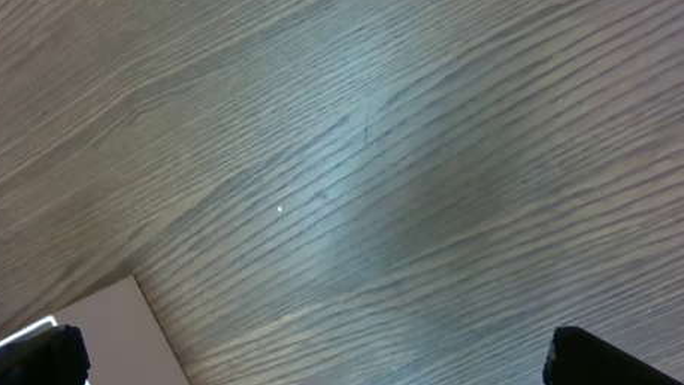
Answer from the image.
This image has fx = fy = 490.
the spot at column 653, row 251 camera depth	35.8cm
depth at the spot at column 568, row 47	35.1cm
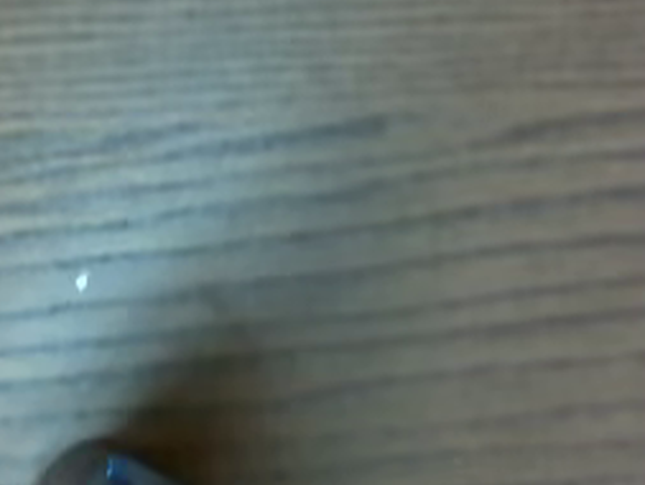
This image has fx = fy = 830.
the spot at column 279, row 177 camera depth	22.1cm
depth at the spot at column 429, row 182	22.8cm
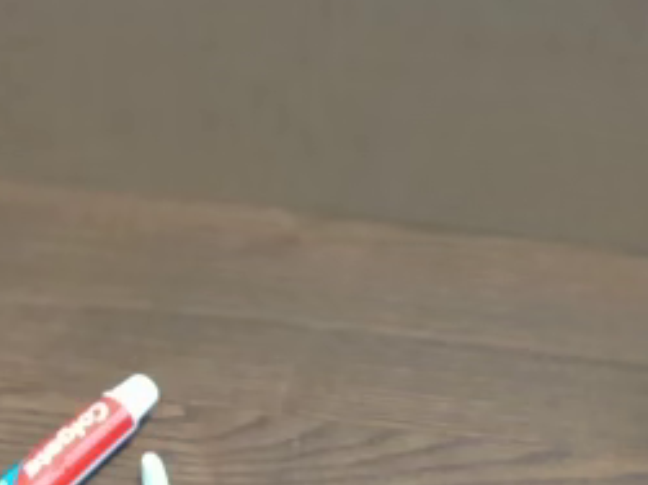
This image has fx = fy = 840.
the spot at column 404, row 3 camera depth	55.8cm
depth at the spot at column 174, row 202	62.2cm
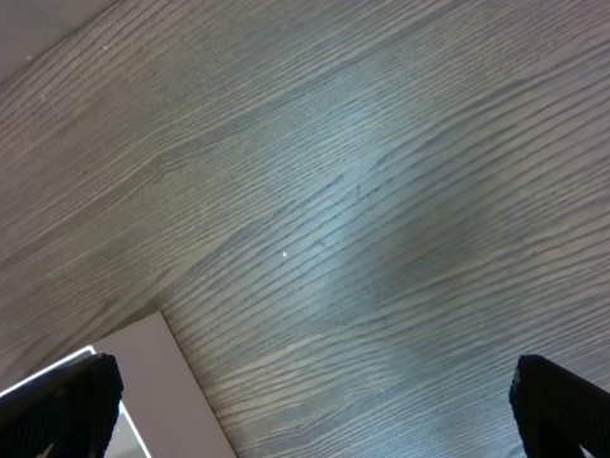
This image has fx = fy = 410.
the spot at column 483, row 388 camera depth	36.1cm
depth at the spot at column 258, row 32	37.8cm
